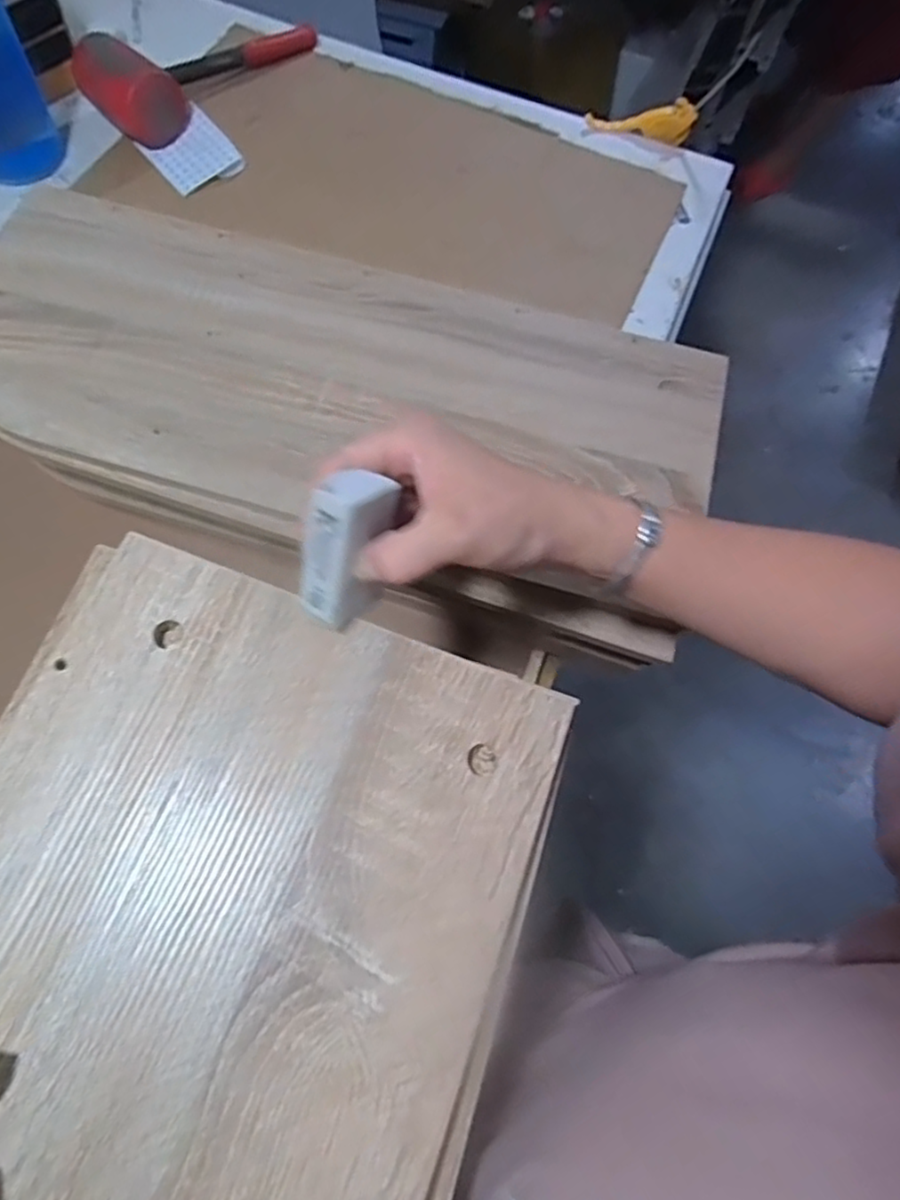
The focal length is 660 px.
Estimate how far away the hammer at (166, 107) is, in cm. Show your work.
Edges: (72, 54), (316, 45)
True size across the view: about 29.0 cm
Apparent size = sqrt((316 - 72)^2 + (54 - 45)^2) = 244 px
Depth = focal length * true size / apparent size = 660 * 29.0 / 244 = 78.4 cm
